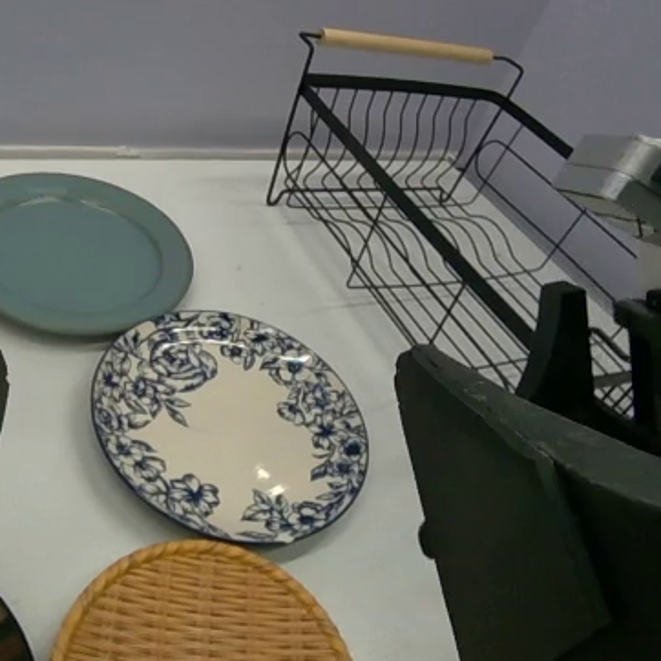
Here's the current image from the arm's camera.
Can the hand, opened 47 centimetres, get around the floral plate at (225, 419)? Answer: Yep
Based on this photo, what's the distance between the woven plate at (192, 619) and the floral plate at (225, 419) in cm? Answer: 16.2
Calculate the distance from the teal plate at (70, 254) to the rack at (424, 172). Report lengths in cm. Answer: 55.9
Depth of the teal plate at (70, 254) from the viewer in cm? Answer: 64.0
